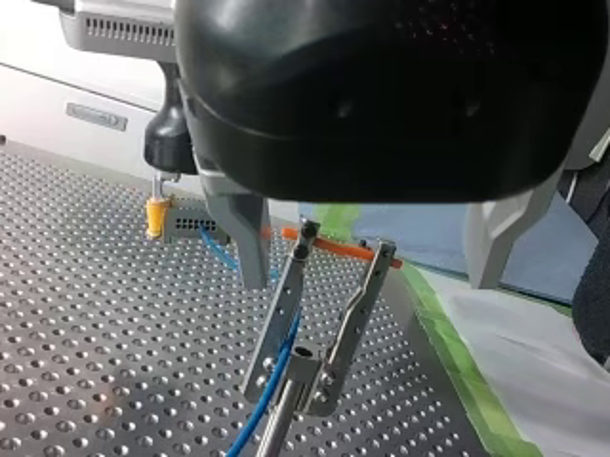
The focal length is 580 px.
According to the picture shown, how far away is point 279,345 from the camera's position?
18.3 cm

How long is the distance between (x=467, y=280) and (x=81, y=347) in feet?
2.096

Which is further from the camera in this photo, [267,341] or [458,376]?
[458,376]

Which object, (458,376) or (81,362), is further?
(458,376)

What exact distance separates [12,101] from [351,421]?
1.063 m

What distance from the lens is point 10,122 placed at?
3.857 feet

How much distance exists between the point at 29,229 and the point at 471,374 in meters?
0.416

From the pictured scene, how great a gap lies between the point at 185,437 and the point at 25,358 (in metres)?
0.108

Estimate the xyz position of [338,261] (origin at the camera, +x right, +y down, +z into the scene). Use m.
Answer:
(0.042, 0.042, 0.721)

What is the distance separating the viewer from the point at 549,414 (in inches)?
19.87

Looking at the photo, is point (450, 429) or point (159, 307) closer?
point (450, 429)

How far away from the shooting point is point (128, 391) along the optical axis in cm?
34.7

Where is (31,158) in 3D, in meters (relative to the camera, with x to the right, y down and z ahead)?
(-0.332, -0.084, 0.724)

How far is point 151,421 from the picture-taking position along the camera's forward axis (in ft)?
1.083

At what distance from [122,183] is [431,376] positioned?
1.504ft

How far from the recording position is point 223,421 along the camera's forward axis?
0.344 m

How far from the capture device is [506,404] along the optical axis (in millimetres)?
491

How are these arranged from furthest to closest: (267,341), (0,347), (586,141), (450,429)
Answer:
(586,141)
(450,429)
(0,347)
(267,341)

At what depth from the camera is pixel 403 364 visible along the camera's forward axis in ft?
1.632

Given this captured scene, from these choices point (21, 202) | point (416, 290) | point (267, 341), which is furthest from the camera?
point (416, 290)

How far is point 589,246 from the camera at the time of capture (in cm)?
112.7

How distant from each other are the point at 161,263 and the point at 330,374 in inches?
15.10

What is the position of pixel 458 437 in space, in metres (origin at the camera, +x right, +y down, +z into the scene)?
(0.110, 0.150, 0.410)
